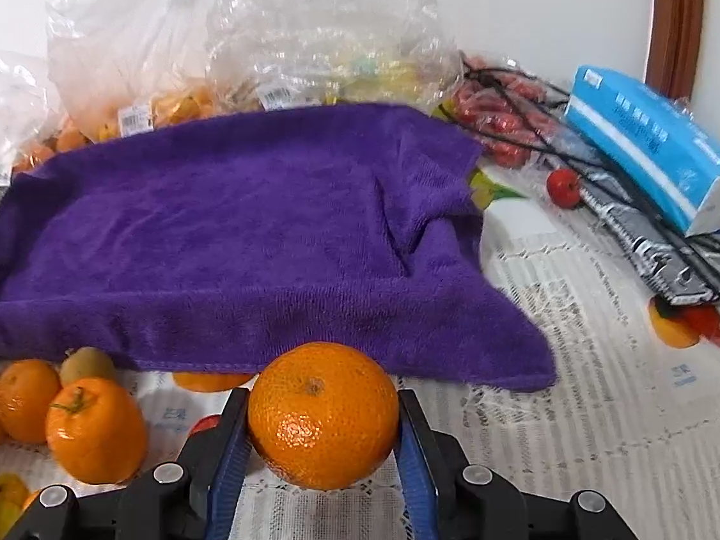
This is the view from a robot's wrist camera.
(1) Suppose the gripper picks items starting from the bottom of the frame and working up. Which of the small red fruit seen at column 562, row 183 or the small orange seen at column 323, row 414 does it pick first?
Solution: The small orange
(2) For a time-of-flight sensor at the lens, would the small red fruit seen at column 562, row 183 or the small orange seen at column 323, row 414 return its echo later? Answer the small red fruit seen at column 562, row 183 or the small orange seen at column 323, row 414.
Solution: The small red fruit
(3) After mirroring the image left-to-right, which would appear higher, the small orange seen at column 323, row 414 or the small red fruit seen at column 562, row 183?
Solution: The small red fruit
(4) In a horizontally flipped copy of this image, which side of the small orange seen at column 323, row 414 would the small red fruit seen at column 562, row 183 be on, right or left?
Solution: Left
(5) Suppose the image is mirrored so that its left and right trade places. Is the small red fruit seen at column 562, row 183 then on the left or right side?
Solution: Left
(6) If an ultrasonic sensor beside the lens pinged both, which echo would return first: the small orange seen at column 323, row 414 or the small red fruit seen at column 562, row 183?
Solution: The small orange
